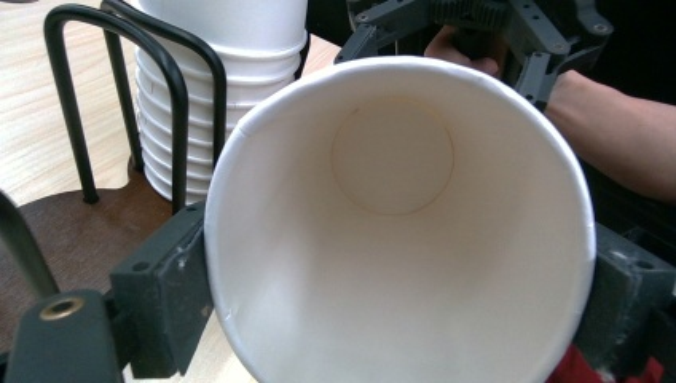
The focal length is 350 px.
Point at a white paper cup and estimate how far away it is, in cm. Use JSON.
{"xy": [400, 217], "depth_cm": 14.7}
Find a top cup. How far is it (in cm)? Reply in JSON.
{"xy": [259, 26], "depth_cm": 16.0}
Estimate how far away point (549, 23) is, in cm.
16.6
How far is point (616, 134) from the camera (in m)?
0.296
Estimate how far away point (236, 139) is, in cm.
6.5
